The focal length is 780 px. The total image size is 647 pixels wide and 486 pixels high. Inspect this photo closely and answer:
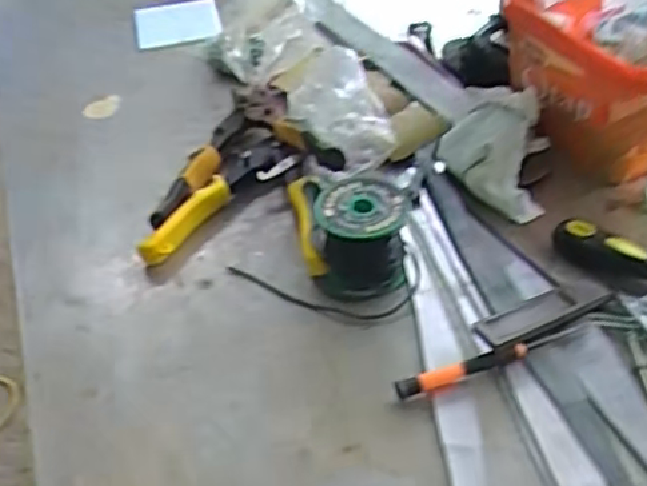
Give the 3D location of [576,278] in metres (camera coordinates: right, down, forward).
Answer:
(0.195, 0.027, 0.592)

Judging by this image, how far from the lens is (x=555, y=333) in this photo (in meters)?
0.553

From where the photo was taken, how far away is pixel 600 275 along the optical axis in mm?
593

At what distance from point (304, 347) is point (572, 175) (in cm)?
30.1

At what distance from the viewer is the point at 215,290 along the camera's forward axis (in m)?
0.632

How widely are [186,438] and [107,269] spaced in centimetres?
19.6

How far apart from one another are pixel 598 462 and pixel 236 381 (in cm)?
25.1

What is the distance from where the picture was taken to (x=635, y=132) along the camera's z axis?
64.4cm

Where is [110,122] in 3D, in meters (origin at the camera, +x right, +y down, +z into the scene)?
(-0.245, -0.139, 0.910)

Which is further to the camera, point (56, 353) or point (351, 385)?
point (56, 353)

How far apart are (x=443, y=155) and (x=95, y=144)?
0.441m

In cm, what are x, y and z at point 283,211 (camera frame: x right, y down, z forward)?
(-3.6, -2.8, 69.7)

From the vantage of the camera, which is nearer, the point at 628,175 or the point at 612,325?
the point at 612,325

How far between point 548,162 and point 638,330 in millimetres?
213

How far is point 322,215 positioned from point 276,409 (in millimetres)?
154

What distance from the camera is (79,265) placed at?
0.688m

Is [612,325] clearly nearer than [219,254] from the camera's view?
Yes

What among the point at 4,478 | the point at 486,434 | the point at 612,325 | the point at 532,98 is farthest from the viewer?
the point at 4,478

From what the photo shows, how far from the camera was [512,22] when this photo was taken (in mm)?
747

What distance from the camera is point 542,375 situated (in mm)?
534

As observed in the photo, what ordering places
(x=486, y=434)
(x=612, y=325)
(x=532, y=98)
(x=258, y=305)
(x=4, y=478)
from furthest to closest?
1. (x=4, y=478)
2. (x=532, y=98)
3. (x=258, y=305)
4. (x=612, y=325)
5. (x=486, y=434)

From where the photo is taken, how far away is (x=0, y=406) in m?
1.509

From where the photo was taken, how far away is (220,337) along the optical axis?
59.1 centimetres
